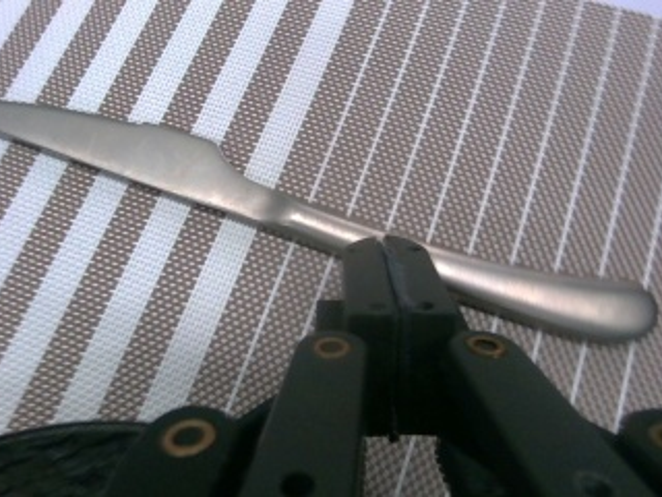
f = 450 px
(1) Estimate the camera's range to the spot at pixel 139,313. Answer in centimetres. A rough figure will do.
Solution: The camera sees the spot at pixel 139,313 at a depth of 13 cm.
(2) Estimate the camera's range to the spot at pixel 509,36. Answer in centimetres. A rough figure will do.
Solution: The camera sees the spot at pixel 509,36 at a depth of 15 cm.
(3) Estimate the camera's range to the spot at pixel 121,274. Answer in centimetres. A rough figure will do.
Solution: The camera sees the spot at pixel 121,274 at a depth of 14 cm.
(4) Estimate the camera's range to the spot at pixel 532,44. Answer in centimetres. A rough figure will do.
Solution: The camera sees the spot at pixel 532,44 at a depth of 15 cm.
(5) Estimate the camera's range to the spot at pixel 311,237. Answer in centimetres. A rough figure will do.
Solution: The camera sees the spot at pixel 311,237 at a depth of 14 cm.
